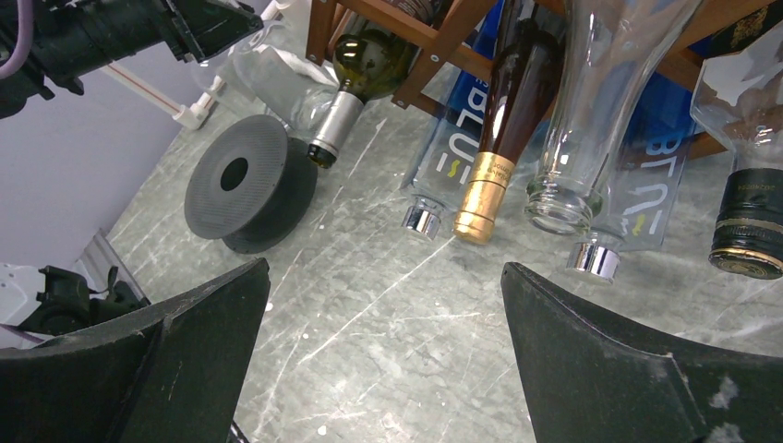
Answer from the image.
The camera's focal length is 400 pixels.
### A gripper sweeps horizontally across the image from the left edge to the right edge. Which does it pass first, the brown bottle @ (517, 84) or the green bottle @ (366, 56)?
the green bottle

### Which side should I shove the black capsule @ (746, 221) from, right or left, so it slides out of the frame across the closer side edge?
left

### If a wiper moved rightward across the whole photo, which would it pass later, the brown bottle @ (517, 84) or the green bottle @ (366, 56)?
the brown bottle

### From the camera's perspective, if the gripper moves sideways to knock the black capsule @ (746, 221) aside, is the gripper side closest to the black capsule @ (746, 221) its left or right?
right

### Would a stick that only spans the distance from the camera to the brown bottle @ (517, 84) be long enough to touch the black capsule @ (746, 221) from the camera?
yes

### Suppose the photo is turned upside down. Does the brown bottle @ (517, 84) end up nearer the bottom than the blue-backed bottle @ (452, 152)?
yes

